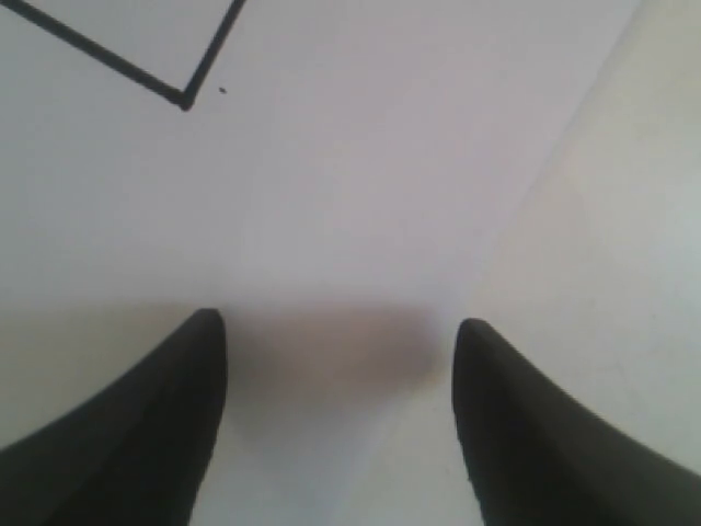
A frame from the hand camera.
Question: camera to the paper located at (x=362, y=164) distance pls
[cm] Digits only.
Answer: 13.9

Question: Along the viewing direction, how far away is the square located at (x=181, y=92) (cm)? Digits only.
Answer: 13.3

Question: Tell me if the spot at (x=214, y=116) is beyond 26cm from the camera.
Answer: No.

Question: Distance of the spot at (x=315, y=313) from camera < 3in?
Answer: No.

